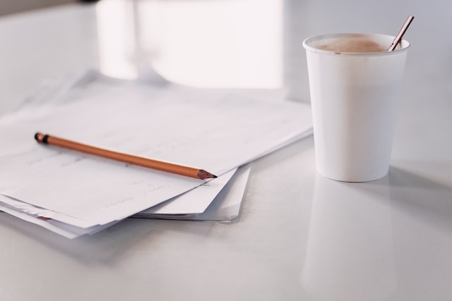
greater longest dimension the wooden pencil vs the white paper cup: the wooden pencil
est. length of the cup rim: 8.3 centimetres
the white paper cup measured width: 6.8 centimetres
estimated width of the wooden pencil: 0.6 centimetres
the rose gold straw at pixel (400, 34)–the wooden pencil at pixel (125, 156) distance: 25.4 centimetres
